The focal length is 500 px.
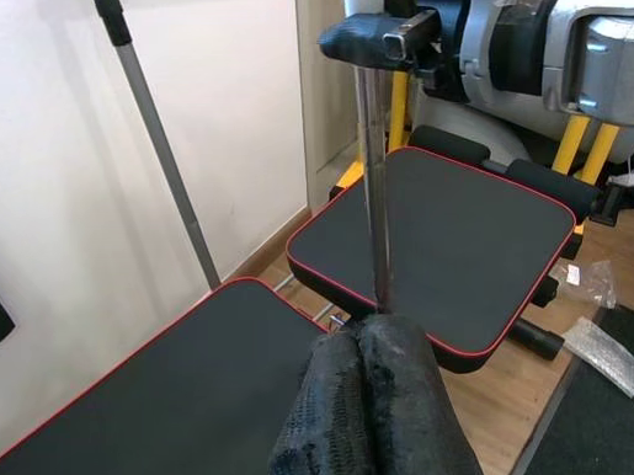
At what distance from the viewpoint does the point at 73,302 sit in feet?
2.547

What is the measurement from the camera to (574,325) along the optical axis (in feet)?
3.283

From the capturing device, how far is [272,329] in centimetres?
52.5

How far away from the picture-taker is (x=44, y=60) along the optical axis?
24.22 inches

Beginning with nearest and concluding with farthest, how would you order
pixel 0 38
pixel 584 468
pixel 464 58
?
pixel 464 58, pixel 0 38, pixel 584 468

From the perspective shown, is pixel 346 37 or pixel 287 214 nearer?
pixel 346 37

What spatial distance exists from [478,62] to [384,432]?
0.648ft

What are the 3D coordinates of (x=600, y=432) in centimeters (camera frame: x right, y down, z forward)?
(49.9, 34.4, 85.0)

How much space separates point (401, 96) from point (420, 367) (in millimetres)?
1226

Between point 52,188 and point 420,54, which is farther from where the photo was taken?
point 52,188

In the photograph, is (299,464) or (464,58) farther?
(464,58)

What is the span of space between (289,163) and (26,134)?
1.820 ft

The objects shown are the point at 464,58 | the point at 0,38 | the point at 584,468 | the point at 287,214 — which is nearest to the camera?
the point at 464,58

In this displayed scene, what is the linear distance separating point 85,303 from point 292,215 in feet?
1.691

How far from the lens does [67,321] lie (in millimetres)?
777

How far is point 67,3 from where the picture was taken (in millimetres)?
612

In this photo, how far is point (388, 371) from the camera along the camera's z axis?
7.6cm

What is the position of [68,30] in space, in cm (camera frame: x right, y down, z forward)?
(-30.1, -25.1, 62.4)

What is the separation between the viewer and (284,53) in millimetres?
959

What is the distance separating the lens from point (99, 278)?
2.627 ft

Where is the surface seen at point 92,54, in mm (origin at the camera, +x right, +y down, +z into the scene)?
(-288, -235, 660)

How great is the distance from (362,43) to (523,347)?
0.882 meters

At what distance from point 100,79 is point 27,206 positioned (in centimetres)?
19.2
